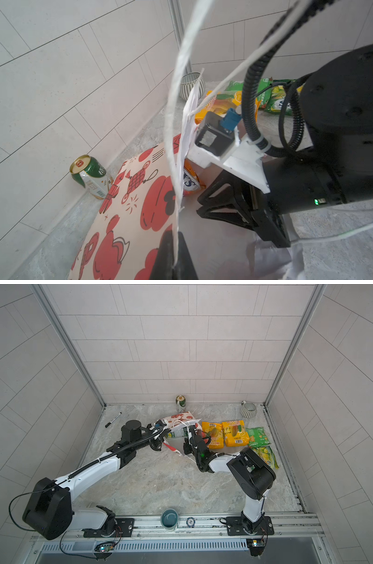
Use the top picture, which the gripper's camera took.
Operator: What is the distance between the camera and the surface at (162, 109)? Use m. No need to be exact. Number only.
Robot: 0.67
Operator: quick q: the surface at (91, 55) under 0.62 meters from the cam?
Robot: yes
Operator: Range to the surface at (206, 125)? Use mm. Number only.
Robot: 140
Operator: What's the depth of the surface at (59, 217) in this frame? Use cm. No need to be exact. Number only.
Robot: 40
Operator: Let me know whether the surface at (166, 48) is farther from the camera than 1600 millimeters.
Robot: no
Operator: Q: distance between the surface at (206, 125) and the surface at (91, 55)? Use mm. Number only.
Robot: 458
